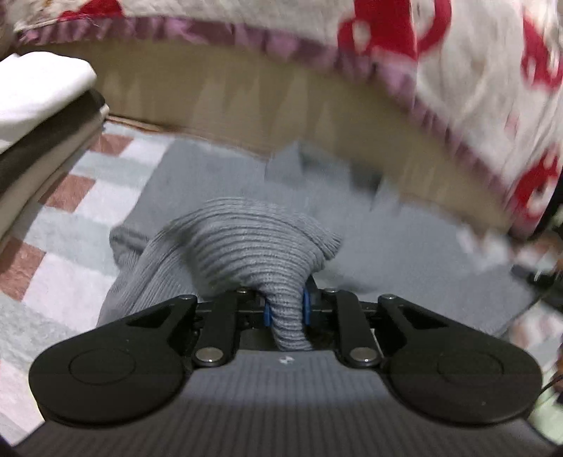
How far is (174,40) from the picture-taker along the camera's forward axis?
0.35 metres

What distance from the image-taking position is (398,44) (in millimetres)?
323

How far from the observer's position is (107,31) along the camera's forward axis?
30.9cm

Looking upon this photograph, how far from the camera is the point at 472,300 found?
0.39 meters

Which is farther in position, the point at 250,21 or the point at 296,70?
the point at 296,70

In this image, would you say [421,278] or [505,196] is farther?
[505,196]

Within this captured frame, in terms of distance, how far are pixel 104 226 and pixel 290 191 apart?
269 millimetres

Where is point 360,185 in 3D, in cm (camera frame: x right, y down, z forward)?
(14.7, -7.2, 49.8)

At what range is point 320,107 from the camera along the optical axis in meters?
0.44

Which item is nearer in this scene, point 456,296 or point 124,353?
point 124,353

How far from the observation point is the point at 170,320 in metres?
0.07

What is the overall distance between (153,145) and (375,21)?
42.4 cm

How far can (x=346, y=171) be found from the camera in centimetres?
49.5

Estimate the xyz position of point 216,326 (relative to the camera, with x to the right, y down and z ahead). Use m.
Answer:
(-0.022, 0.033, 0.076)

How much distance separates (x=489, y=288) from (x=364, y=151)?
0.42 meters

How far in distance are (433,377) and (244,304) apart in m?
0.07

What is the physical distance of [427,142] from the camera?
46.6cm
